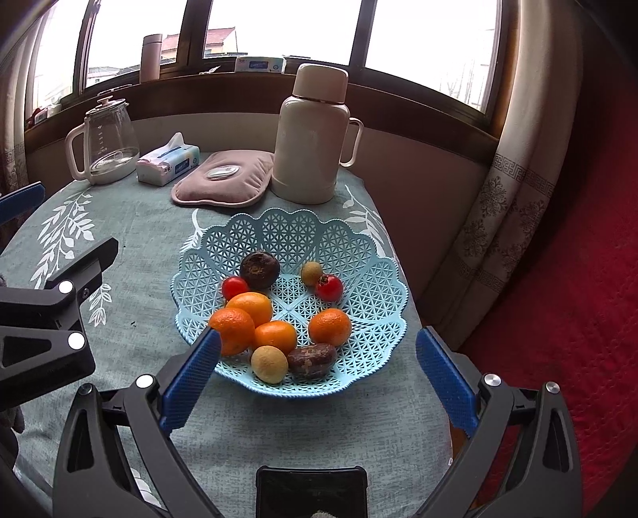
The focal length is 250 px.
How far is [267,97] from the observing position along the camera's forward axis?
1.711ft

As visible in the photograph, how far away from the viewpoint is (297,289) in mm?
274

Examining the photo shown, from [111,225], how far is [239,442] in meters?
0.38

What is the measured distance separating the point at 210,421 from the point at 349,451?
11.1 cm

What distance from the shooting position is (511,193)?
566mm

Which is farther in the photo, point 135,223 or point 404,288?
point 135,223

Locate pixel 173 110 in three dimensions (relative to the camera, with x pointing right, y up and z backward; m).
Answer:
(-0.401, 0.422, -0.504)

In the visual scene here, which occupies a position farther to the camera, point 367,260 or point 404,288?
point 367,260

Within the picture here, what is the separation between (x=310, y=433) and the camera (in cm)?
15.7

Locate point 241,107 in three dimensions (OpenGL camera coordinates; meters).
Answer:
(-0.199, 0.405, -0.533)

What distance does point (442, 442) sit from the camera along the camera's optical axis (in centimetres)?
15.0

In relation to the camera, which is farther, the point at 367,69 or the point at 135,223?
the point at 367,69

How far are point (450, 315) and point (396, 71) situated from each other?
3.096ft

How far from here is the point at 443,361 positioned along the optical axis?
8.2 cm

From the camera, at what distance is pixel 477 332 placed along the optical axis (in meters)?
0.84

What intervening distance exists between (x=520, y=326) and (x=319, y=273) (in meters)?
0.85

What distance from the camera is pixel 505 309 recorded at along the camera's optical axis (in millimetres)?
722

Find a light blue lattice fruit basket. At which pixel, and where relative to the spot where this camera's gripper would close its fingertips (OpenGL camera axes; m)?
(351,247), offset (0.040, 0.053, -0.157)
